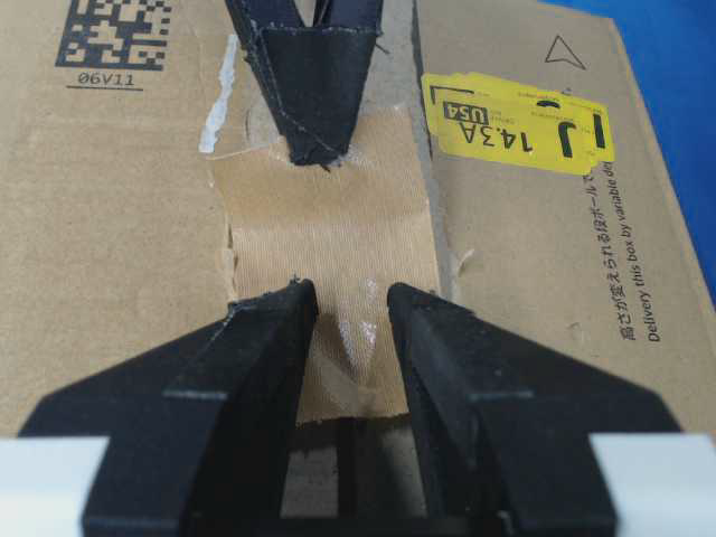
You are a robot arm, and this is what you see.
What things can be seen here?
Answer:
Cardboard box, tan tape, yellow sticker, printed code, black gripper fingers, blue surface
Along the viewing direction, how far away is the yellow sticker seen at 517,124? Report lengths in centimeters. Number only.
Answer:
21.8
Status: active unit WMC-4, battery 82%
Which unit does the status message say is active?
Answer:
The active unit is WMC-4.
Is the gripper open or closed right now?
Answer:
The gripper is open, with a gap between its two fingers.
Depth-wise, the tape seen at 326,239 or the seams seen at 416,62: which comes first?
Answer:
tape
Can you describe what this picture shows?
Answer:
Black gripper fingers are positioned over a cardboard box that has a piece of tan tape across its seam and a yellow sticker to one side.
what is distance of the point at 710,186 to the camera
Report lengths in centimeters. Number only.
Answer:
37.7
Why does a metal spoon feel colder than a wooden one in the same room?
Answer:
Metal conducts heat away from your hand faster than wood does.
